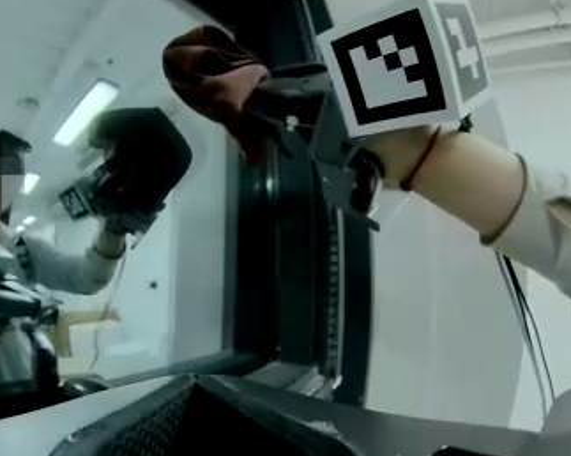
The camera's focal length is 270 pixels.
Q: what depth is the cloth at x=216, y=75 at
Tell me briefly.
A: The cloth at x=216, y=75 appears at a camera distance of 0.197m.
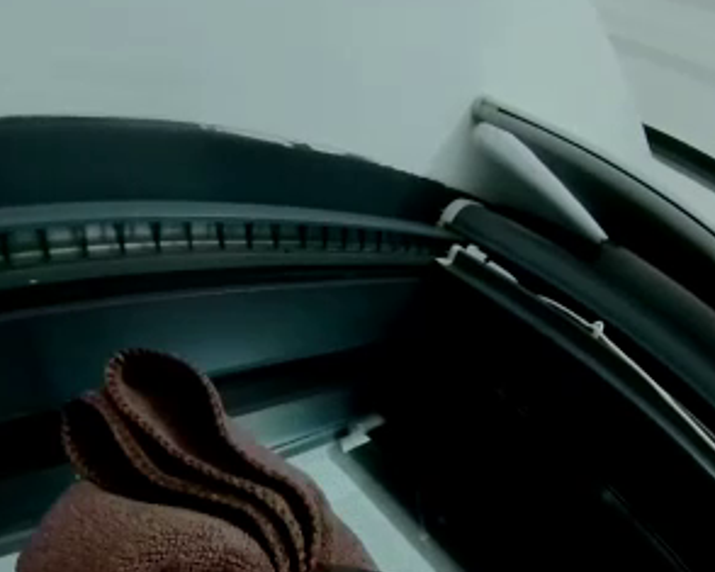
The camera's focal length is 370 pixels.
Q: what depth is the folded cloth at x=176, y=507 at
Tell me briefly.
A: The folded cloth at x=176, y=507 appears at a camera distance of 0.076m.
